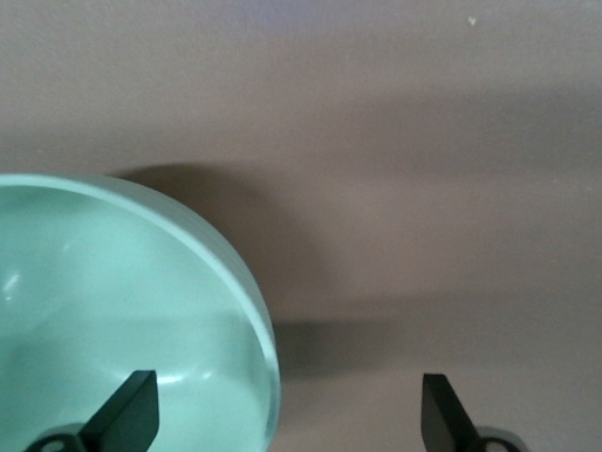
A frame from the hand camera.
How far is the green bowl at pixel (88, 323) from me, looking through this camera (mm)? 194 mm.
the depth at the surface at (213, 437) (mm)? 173 mm.
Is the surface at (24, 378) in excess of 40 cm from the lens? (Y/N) N.
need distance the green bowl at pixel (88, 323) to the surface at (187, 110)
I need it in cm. 9.9 cm.
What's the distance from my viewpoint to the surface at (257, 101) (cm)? 16.4 cm.
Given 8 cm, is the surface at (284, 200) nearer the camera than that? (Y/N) N.
